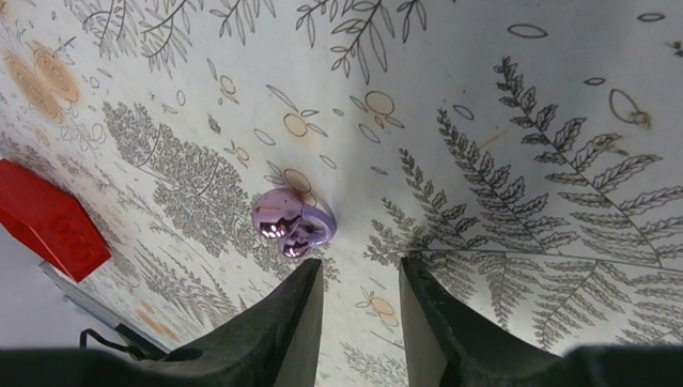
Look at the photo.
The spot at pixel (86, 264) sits 14.3 in from the camera.
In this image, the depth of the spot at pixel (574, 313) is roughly 4.7 in.
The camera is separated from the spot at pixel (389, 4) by 3.8 in.
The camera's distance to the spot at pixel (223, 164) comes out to 7.1 in.
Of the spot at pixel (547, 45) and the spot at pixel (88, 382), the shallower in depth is the spot at pixel (88, 382).
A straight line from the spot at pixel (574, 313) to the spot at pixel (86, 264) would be 14.0 in long.
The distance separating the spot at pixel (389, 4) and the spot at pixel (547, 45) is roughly 1.3 in.
